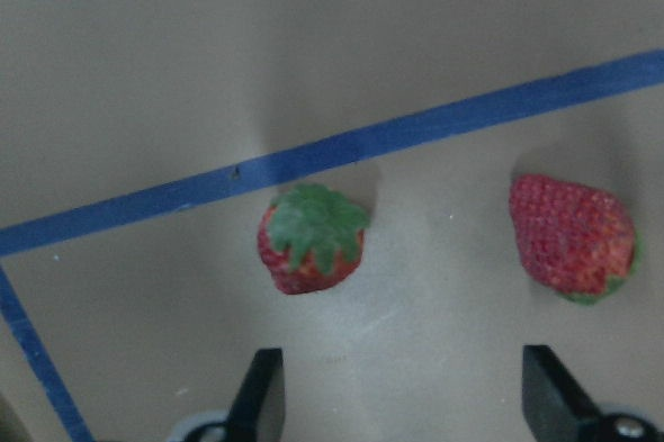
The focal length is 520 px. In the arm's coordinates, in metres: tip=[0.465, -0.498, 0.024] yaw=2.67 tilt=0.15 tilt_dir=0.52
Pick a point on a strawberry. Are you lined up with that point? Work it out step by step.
Strawberry: at (311, 231)
Spot straight below the gripper: (402, 338)
Offset right in the image ≈ -0.024 m
Offset up in the image ≈ 0.047 m
Image right, in the arm's axes = (cos(yaw), sin(yaw)) = (cos(2.67), sin(2.67)) = (-0.891, 0.454)
Image up, in the arm's axes = (-sin(yaw), cos(yaw)) = (-0.454, -0.891)
Move = offset right * image right + offset up * image up = -0.024 * (-0.891, 0.454) + 0.047 * (-0.454, -0.891) = (0.000, -0.053) m
Target = tip + move = (0.465, -0.498) + (0.000, -0.053) = (0.465, -0.551) m
Length of the move = sqrt(0.000^2 + (-0.053)^2) = 0.053 m
Lined up (within 0.02 m)? 0.053 >= 0.02, so no
